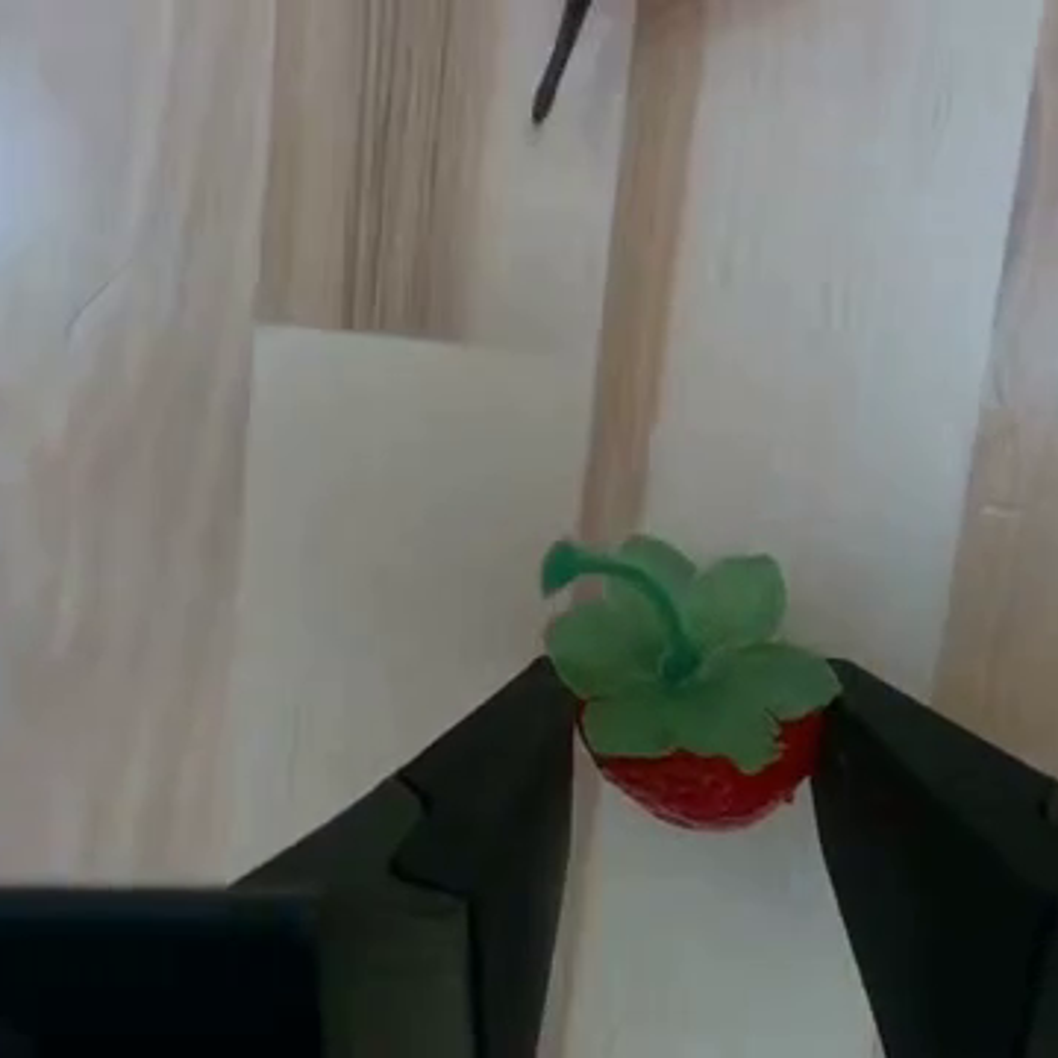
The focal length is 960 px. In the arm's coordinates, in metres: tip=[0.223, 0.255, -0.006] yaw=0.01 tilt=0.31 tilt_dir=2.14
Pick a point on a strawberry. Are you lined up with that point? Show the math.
Strawberry: pixel (689, 724)
Where the gripper would land: (695, 697)
Gap right in the image ≈ 0.000 m
Gap up in the image ≈ 0.000 m
Image right, in the arm's axes = (cos(yaw), sin(yaw)) = (cos(0.01), sin(0.01)) = (1.000, 0.010)
Image up, in the arm's axes = (-sin(yaw), cos(yaw)) = (-0.010, 1.000)
Move = gap right * image right + gap up * image up = 0.000 * (1.000, 0.010) + 0.000 * (-0.010, 1.000) = (0.000, 0.000) m
New position = tip + move = (0.223, 0.255) + (0.000, 0.000) = (0.223, 0.255) m
Length of the move = sqrt(0.000^2 + 0.000^2) = 0.000 m
Lined up (within 0.02 m)? 0.000 < 0.02, so yes
